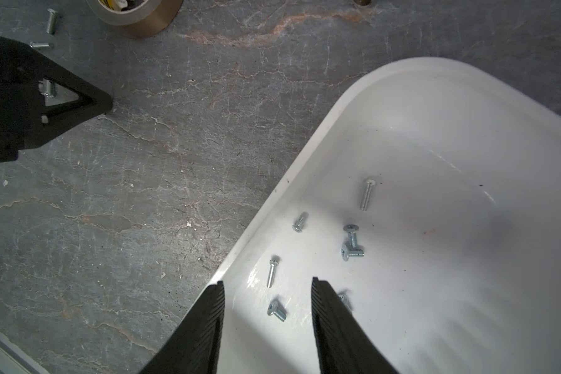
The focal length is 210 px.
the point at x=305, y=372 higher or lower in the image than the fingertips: lower
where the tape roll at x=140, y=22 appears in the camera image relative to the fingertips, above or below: above
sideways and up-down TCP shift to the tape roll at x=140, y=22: left 12.0 cm; up 12.3 cm
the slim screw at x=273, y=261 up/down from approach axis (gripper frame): down 4.9 cm
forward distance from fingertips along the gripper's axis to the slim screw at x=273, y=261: 6.8 cm
